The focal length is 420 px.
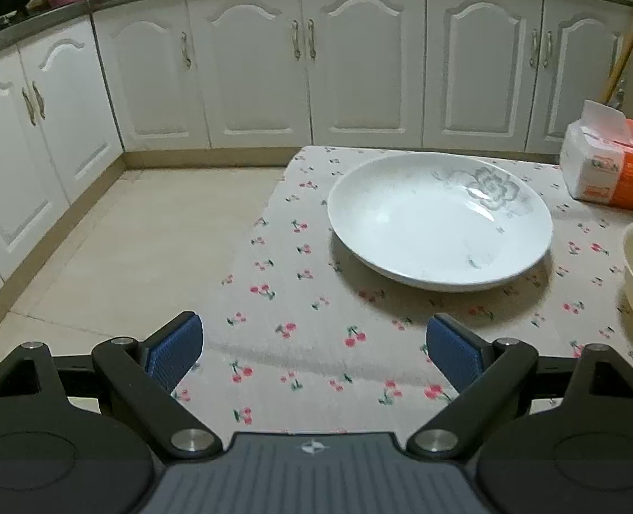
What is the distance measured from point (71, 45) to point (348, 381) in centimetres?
137.8

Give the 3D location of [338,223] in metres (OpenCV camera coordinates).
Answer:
(0.015, -0.024, 0.297)

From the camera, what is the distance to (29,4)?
1031mm

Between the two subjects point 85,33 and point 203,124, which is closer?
point 85,33

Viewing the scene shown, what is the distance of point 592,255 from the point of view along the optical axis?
27.2 centimetres

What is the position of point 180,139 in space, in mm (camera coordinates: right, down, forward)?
(-518, -439, 1471)

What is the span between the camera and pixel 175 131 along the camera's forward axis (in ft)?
4.773

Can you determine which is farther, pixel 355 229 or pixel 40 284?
pixel 40 284

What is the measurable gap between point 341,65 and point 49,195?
1012mm

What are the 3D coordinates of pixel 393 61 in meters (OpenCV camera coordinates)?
(0.240, -0.601, 1.173)

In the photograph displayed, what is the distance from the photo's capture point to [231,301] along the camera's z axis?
0.863ft

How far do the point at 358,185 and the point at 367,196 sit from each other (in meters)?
0.012

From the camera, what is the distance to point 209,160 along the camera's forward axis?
1511 millimetres

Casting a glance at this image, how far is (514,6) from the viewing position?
98.0 cm

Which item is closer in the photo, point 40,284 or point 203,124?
point 40,284

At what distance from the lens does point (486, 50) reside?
42.97 inches

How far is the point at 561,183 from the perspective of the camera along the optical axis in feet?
1.153

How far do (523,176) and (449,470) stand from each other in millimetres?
378

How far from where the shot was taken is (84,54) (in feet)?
3.674

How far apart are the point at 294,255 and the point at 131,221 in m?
1.152

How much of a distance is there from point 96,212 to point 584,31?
177.3cm

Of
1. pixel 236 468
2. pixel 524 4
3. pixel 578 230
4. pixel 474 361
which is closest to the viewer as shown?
pixel 236 468

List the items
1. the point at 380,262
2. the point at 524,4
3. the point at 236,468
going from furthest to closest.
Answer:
the point at 524,4
the point at 380,262
the point at 236,468
